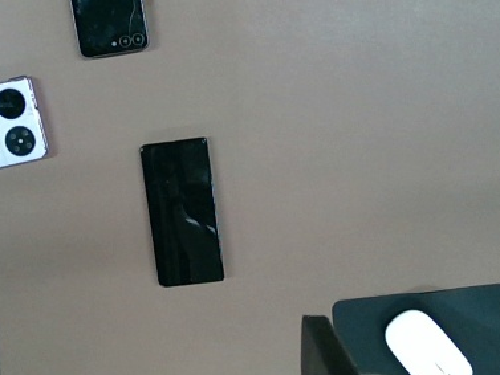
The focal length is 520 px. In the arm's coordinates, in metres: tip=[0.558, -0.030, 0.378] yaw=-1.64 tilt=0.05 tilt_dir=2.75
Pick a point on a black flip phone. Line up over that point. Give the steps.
Black flip phone: pixel (175, 167)
Spot straight below the gripper: (180, 142)
Error right in the image ≈ -0.006 m
Error up in the image ≈ -0.025 m
Image right, in the arm's axes = (cos(yaw), sin(yaw)) = (cos(-1.64), sin(-1.64)) = (-0.069, -0.998)
Image up, in the arm's axes = (-sin(yaw), cos(yaw)) = (0.998, -0.069)
Move = error right × image right + error up × image up = -0.006 × (-0.069, -0.998) + (-0.025) × (0.998, -0.069) = (-0.025, 0.008) m
New position = tip + move = (0.558, -0.030) + (-0.025, 0.008) = (0.533, -0.022) m
Length of the move = √((-0.025)² + 0.008²) = 0.026 m
Lined up before the move (within 0.02 m)? 0.026 ≥ 0.02, so no
